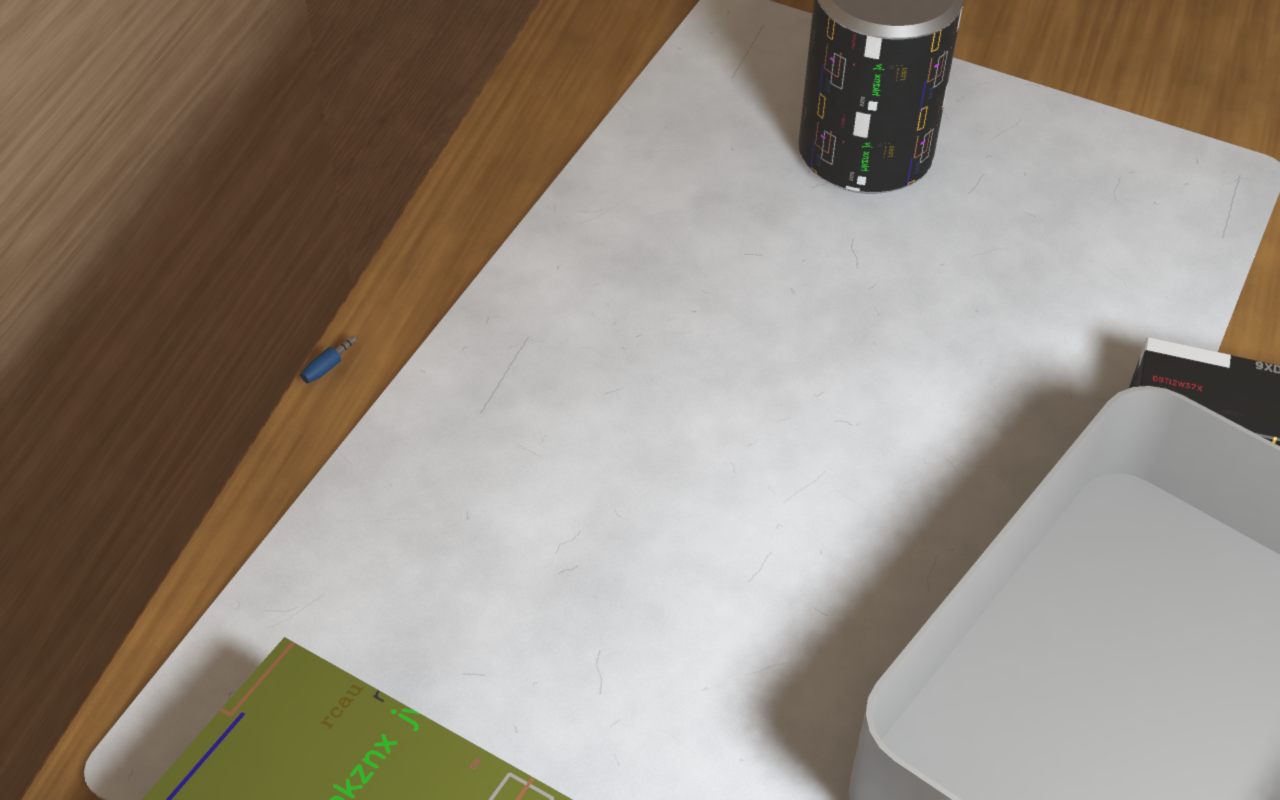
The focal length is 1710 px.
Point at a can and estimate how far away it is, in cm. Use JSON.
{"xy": [876, 90], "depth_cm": 86.0}
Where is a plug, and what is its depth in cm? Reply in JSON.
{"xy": [325, 361], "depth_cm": 82.6}
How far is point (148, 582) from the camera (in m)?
1.396
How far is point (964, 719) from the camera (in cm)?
70.6
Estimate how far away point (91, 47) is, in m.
1.117
